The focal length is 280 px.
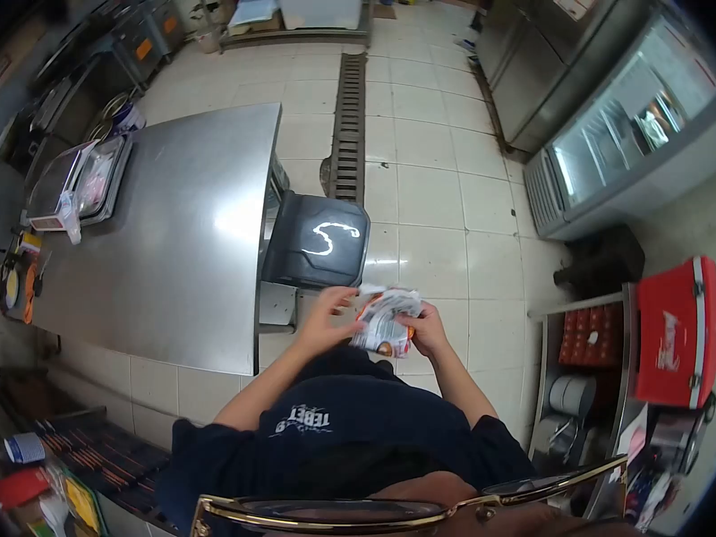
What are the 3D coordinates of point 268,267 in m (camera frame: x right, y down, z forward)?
(-0.299, -0.005, 0.892)

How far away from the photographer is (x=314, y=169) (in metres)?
1.496

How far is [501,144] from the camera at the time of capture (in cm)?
160.2

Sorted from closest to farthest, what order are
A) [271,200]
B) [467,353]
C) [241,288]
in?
1. [241,288]
2. [271,200]
3. [467,353]

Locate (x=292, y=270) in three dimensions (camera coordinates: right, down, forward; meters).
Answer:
(-0.210, 0.005, 0.870)

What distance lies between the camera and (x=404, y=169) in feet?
4.968

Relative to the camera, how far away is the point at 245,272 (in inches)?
20.88

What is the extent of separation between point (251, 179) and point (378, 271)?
0.925 m

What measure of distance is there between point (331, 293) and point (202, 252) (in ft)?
1.068

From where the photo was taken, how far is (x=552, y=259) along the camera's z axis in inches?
57.48

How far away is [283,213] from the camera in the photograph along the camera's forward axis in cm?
92.9

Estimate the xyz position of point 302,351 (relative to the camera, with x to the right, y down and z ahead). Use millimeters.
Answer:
(-86, 131, 415)

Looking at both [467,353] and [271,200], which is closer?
[271,200]

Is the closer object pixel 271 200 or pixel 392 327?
pixel 392 327

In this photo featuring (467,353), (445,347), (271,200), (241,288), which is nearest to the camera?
(445,347)

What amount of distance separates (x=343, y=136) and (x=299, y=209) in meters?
0.884

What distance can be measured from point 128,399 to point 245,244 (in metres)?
1.567

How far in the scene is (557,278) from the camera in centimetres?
133.4

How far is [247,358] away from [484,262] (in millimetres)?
1341

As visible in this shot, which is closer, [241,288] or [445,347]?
[445,347]

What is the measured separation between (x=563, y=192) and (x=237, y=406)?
5.687 ft

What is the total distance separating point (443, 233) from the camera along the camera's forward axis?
148.3 cm

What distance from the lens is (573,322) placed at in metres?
1.094
